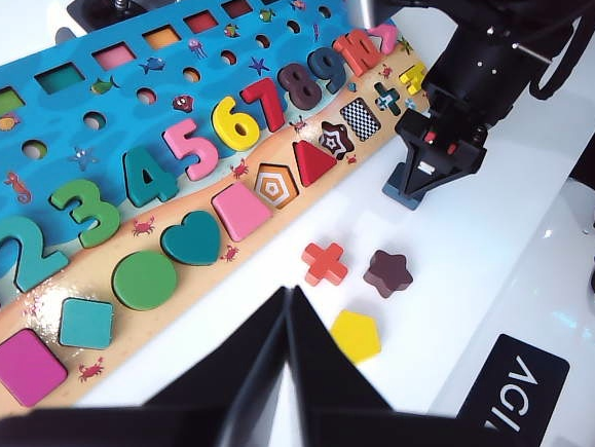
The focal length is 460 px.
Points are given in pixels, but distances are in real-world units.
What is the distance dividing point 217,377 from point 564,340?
447mm

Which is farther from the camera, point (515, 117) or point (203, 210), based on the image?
point (515, 117)

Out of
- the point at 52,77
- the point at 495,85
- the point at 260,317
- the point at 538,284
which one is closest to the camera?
the point at 260,317

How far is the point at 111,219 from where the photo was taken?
322 mm

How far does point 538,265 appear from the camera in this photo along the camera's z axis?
455 millimetres

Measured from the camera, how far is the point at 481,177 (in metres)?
0.452

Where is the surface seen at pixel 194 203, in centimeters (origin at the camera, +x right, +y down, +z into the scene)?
(-7.6, -1.4, 34.9)

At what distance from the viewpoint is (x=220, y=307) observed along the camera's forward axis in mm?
335

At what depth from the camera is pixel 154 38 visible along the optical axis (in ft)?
1.224

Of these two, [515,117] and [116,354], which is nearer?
[116,354]

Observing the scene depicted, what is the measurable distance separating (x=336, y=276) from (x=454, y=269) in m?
0.118

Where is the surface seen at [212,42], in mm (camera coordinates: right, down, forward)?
(-70, -149, 389)

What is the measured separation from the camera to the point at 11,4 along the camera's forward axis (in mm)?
376

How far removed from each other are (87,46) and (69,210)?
125mm

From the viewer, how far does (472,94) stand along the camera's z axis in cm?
27.7

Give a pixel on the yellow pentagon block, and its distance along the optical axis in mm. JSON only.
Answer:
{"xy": [356, 336], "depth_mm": 344}

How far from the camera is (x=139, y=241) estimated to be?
327mm

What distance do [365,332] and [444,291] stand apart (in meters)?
0.091
